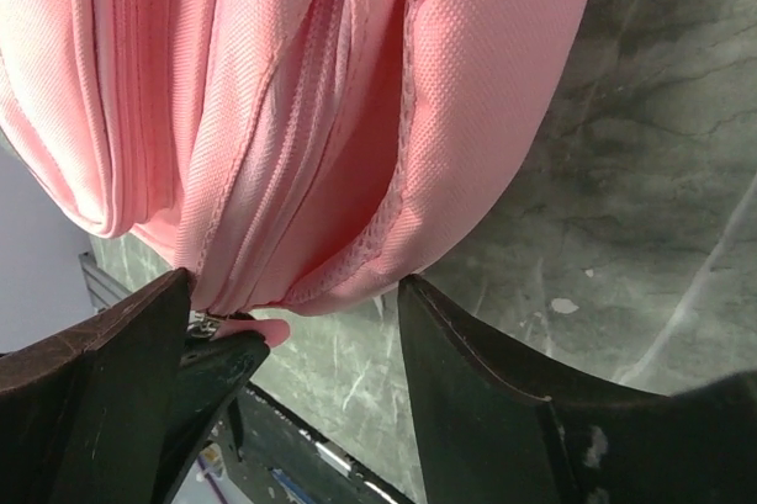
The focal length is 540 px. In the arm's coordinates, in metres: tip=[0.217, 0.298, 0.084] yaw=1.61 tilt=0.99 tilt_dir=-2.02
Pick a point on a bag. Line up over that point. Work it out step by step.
Bag: pixel (261, 85)
Spot straight below the gripper: (292, 280)
Error right in the image ≈ 0.016 m (measured in the arm's xy plane; from this camera angle, the point appears left of the landing spot)
Error up in the image ≈ 0.060 m
Image right, in the arm's axes = (cos(yaw), sin(yaw)) = (cos(1.61), sin(1.61)) = (-0.039, 0.999)
Image up, in the arm's axes = (-sin(yaw), cos(yaw)) = (-0.999, -0.039)
Move = error right * image right + error up * image up = 0.016 * (-0.039, 0.999) + 0.060 * (-0.999, -0.039) = (-0.061, 0.014) m
New position = tip + move = (0.217, 0.298) + (-0.061, 0.014) = (0.156, 0.312) m
Length of the move = sqrt((-0.061)^2 + 0.014^2) = 0.063 m
Lined up already (within 0.02 m)? 0.063 >= 0.02, so no
